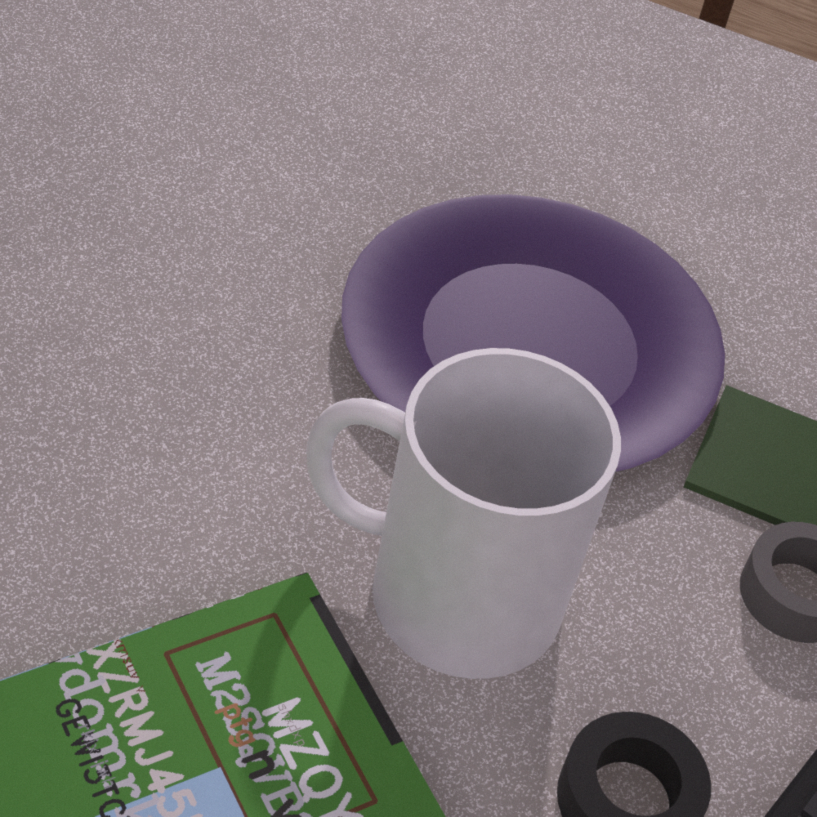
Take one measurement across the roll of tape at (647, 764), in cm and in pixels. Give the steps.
True size ≈ 5.4 cm
Edges: (564, 764), (706, 764)
Size in the image = 706 − 564 = 142 px
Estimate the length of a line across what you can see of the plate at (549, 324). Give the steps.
True size ≈ 18.0 cm
Edges: (350, 269), (723, 373)
Size in the image = √((723 − 350)² + (373 − 269)²) = 387 px
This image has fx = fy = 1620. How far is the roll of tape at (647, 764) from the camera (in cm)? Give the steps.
Distance = focal length × true size ÷ size in the image = 1620 × 5.4 ÷ 142 = 61.6 cm
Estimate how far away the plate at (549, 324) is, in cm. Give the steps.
Distance = focal length × true size ÷ size in the image = 1620 × 18.0 ÷ 387 = 75.3 cm
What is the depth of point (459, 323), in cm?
75.9
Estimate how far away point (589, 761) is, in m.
0.598
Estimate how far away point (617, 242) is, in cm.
79.8
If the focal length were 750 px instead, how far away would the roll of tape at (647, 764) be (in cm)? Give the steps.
Distance = focal length × true size ÷ size in the image = 750 × 5.4 ÷ 142 = 28.5 cm
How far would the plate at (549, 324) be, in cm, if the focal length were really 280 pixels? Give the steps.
Distance = focal length × true size ÷ size in the image = 280 × 18.0 ÷ 387 = 13.0 cm
